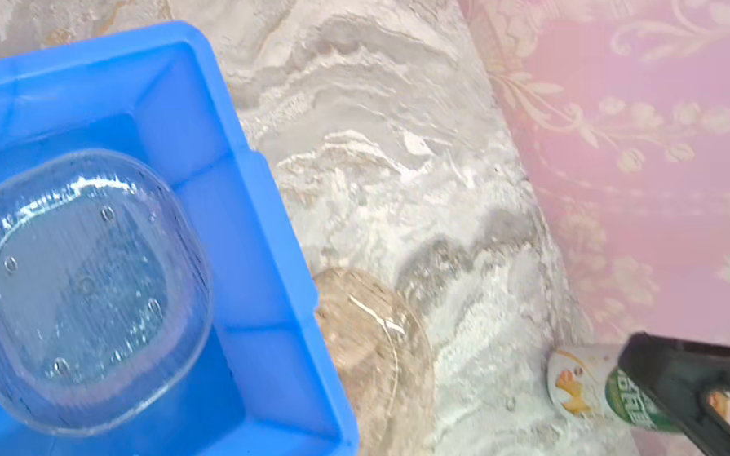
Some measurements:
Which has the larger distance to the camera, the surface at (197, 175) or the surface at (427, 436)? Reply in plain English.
Looks like the surface at (427, 436).

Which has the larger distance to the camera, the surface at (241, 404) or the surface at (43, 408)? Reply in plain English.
Looks like the surface at (241, 404).

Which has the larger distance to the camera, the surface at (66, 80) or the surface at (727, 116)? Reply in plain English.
Looks like the surface at (727, 116).

